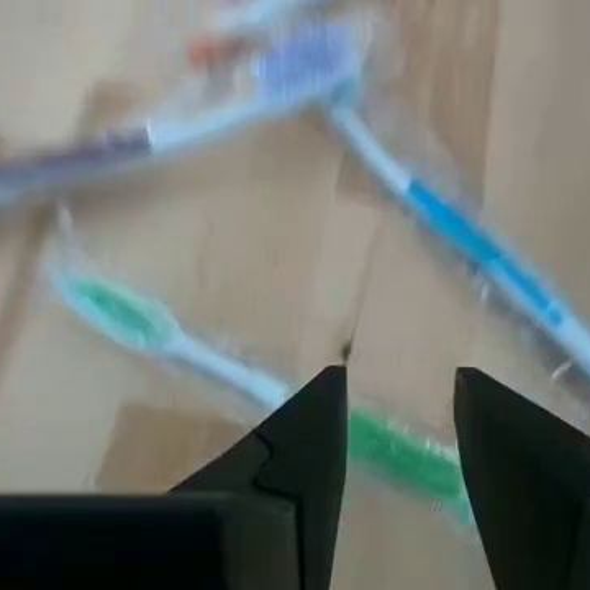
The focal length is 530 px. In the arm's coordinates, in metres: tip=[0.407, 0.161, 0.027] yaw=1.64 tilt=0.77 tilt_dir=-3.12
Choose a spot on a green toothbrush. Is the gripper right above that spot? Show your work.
Green toothbrush: at (238, 385)
Where the gripper would land: (382, 420)
Gap right in the image ≈ -0.039 m
Gap up in the image ≈ 0.009 m
Image right, in the arm's axes = (cos(yaw), sin(yaw)) = (cos(1.64), sin(1.64)) = (-0.069, 0.998)
Image up, in the arm's axes = (-sin(yaw), cos(yaw)) = (-0.998, -0.069)
Move = gap right * image right + gap up * image up = -0.039 * (-0.069, 0.998) + 0.009 * (-0.998, -0.069) = (-0.006, -0.040) m
New position = tip + move = (0.407, 0.161) + (-0.006, -0.040) = (0.401, 0.121) m
Distance to move = sqrt((-0.006)^2 + (-0.040)^2) = 0.040 m
Lined up (within 0.02 m)? 0.040 >= 0.02, so no
